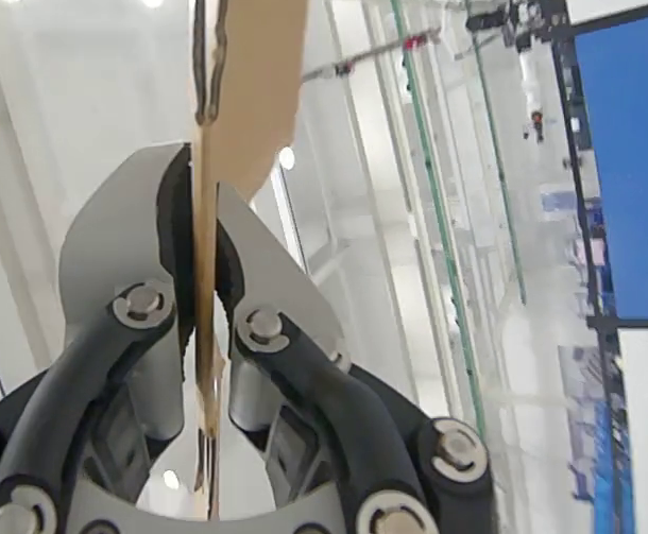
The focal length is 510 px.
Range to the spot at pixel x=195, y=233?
Around 4.0 inches
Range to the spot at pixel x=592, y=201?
Around 102.9 inches
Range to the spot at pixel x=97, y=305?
Around 3.4 inches
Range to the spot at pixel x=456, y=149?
Around 230.2 inches
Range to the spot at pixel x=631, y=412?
Around 112.8 inches
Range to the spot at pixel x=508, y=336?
Around 241.3 inches
